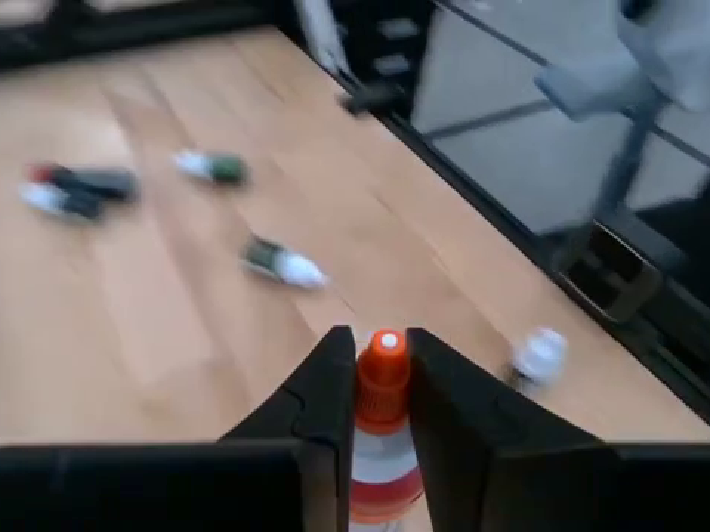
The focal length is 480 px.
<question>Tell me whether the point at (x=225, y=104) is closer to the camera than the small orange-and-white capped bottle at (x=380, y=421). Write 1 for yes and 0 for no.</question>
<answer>0</answer>
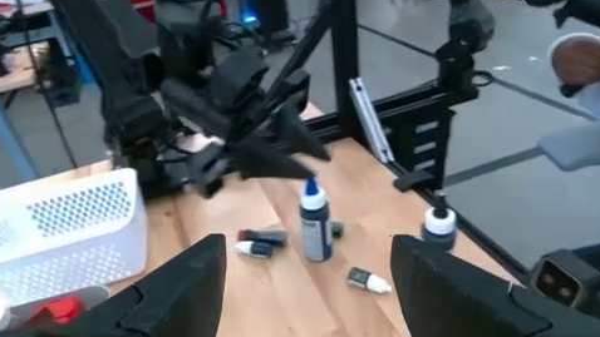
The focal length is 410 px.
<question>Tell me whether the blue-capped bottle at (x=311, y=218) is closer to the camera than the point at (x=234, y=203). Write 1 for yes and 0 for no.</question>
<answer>1</answer>
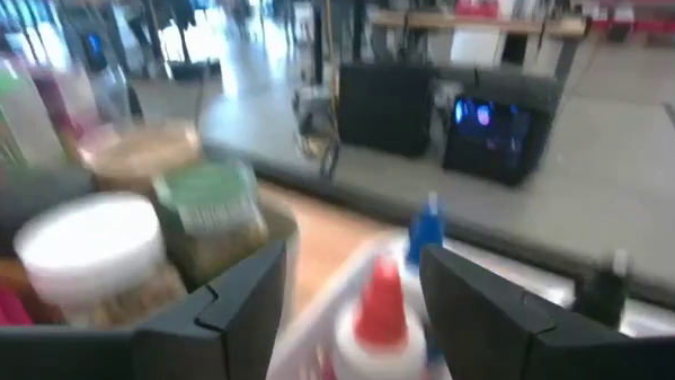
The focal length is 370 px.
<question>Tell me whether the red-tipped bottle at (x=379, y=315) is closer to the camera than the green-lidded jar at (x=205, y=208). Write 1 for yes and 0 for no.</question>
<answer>1</answer>
